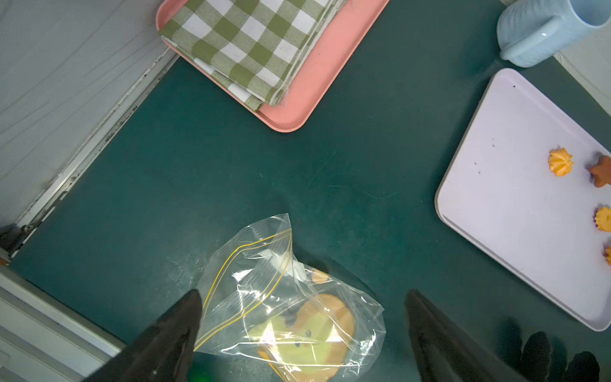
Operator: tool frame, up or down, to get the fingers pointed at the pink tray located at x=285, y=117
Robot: Up
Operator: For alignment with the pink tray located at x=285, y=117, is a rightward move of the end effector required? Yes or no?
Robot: No
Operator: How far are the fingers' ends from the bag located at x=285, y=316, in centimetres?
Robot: About 20.5 centimetres
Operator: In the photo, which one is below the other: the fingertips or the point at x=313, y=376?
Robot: The point at x=313, y=376
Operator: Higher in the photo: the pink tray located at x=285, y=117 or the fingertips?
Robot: The pink tray located at x=285, y=117
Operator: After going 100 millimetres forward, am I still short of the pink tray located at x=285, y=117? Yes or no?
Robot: Yes
